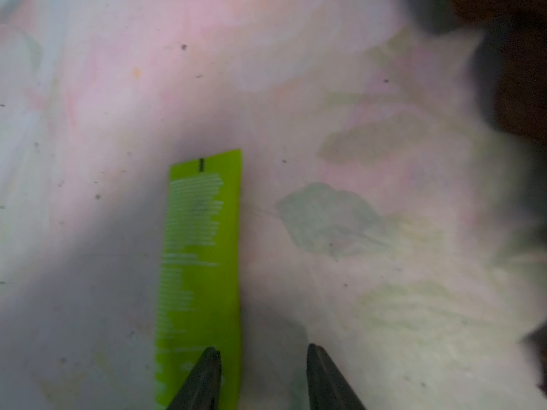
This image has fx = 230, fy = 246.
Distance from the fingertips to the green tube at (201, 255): 43 millimetres.
